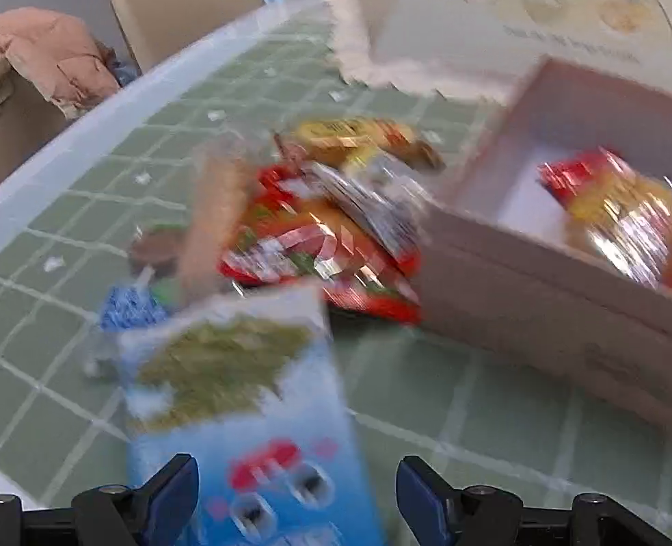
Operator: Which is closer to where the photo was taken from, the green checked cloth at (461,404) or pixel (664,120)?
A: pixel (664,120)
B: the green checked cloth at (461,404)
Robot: B
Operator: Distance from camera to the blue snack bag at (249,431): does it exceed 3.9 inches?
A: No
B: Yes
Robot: B
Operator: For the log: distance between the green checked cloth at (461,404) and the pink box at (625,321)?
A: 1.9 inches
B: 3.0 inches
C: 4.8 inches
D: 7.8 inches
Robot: B
